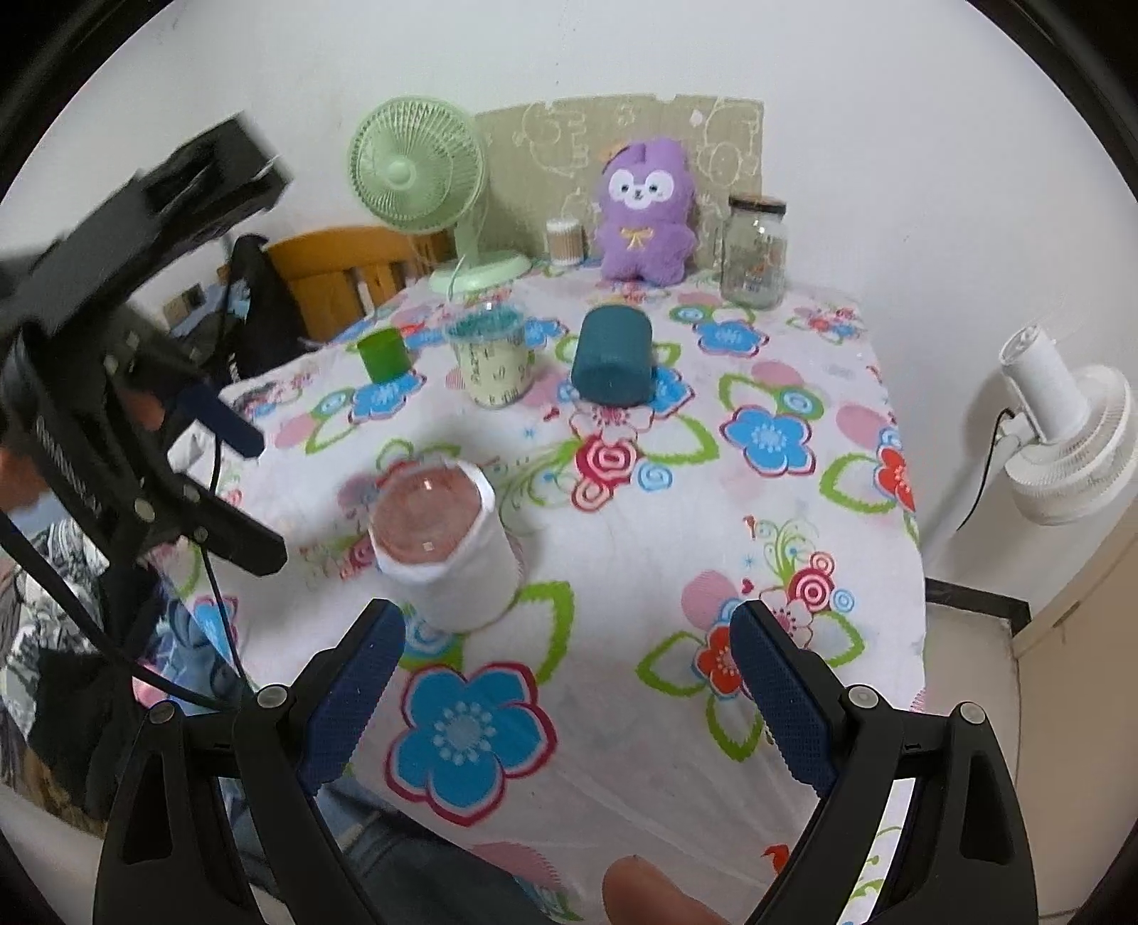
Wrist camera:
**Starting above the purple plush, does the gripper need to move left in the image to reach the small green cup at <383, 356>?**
yes

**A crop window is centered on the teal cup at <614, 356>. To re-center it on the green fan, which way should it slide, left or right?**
left

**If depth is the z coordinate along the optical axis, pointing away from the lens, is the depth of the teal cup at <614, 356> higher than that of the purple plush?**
no

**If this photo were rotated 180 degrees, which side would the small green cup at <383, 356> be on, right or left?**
right

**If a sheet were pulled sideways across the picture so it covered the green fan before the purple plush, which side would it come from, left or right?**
left

